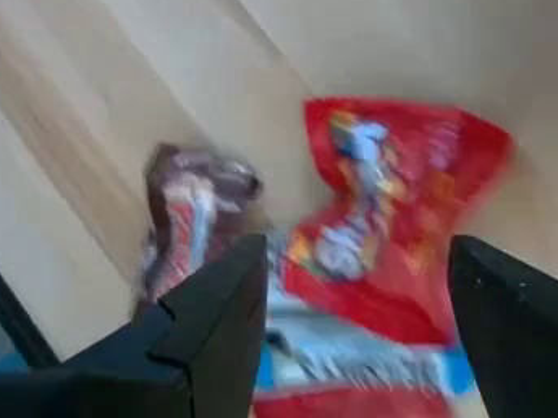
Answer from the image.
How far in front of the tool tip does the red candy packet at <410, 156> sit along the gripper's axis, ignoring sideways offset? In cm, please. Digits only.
7
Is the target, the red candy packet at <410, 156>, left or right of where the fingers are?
right
